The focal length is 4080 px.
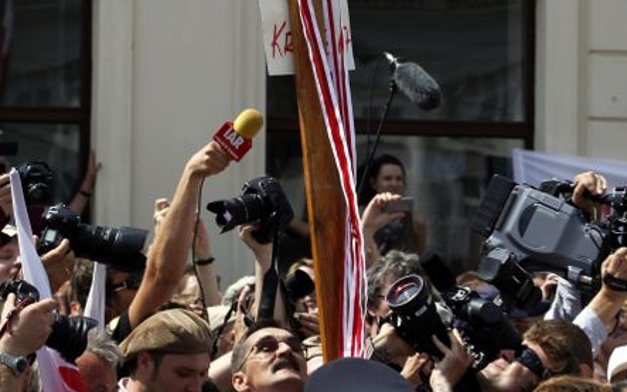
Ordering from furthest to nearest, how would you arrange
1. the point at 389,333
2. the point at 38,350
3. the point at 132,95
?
1. the point at 132,95
2. the point at 389,333
3. the point at 38,350

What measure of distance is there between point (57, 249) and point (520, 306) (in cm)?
163

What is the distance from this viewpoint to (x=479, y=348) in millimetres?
12541

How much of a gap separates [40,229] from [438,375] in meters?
1.46

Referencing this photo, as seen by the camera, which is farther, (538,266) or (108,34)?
(108,34)

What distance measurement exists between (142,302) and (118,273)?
1792 millimetres

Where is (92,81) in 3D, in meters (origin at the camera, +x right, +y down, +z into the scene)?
(-1.30, -0.67, 23.95)

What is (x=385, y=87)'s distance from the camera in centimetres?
2515

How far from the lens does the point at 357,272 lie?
12.5 metres

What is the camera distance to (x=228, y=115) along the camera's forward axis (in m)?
23.7

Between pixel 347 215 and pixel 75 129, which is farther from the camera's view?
pixel 75 129

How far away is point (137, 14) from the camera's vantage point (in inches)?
933

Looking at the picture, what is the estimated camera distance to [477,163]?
25.0 metres

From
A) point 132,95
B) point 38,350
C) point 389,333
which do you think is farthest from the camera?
point 132,95

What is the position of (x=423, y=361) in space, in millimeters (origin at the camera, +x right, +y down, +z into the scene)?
(348, 522, 12846)

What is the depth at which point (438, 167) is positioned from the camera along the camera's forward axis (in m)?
25.0

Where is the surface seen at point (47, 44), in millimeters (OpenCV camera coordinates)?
(-1582, -901, 24250)

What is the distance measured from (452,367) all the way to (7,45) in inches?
478

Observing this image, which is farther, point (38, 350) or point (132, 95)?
point (132, 95)

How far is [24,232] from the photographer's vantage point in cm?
1230

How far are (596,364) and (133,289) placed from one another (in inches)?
79.1

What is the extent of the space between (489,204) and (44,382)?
337 centimetres

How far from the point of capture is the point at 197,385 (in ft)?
41.3
